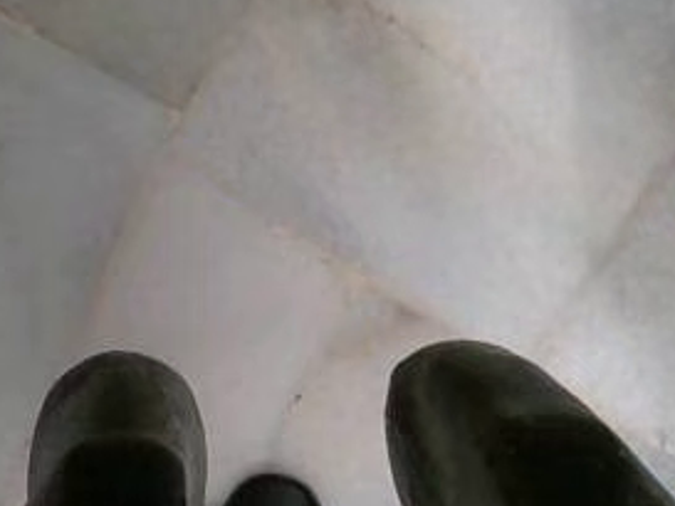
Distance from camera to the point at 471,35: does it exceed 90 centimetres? No
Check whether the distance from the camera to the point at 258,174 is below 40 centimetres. No
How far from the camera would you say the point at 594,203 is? 67.1 centimetres
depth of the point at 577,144 67.5 centimetres
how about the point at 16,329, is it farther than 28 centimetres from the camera Yes
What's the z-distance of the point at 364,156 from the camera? 66.1 centimetres
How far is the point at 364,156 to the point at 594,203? 14.7 centimetres
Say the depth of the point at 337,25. 67.3 centimetres
